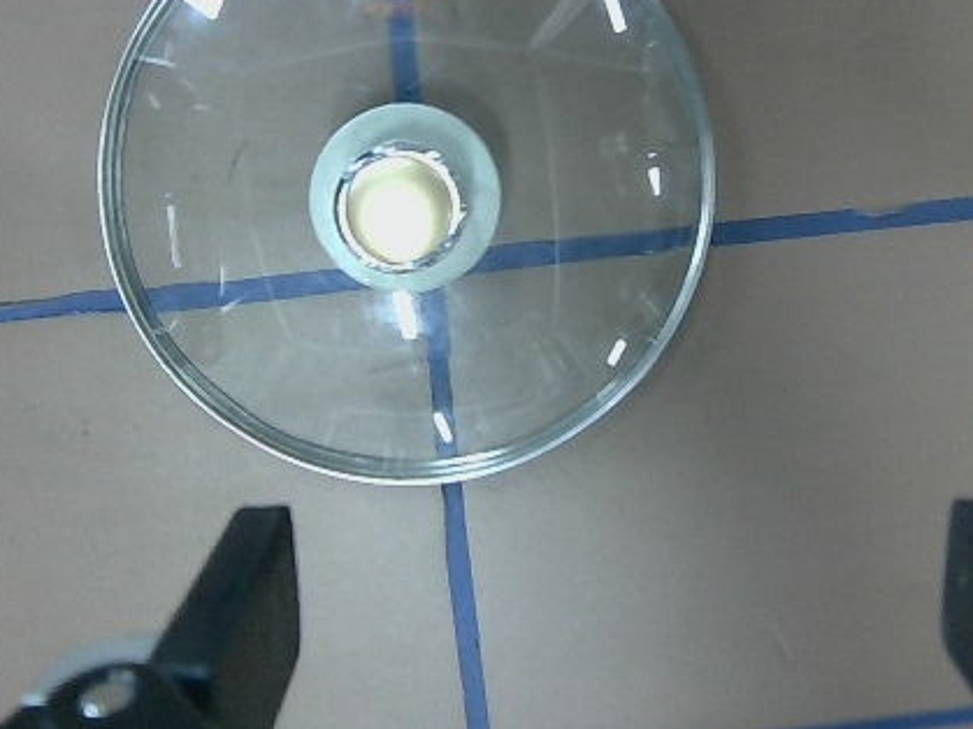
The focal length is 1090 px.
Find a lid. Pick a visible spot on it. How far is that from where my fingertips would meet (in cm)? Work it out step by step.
Where the fingertips would meet: pixel (619, 527), depth ≈ 15.9 cm
Lid: pixel (407, 149), depth ≈ 36.7 cm
Forward = object depth - fingertip depth = 36.7 - 15.9 = 20.8 cm
Right of the fingertips ≈ -5.7 cm
Down from the fingertips ≈ -7.7 cm
Distance = sqrt(forward^2 + right^2 + down^2) = sqrt(20.8^2 + (-5.7)^2 + (-7.7)^2) = 22.9 cm
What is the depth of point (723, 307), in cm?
44.6
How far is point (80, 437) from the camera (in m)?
0.437
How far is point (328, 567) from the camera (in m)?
0.456
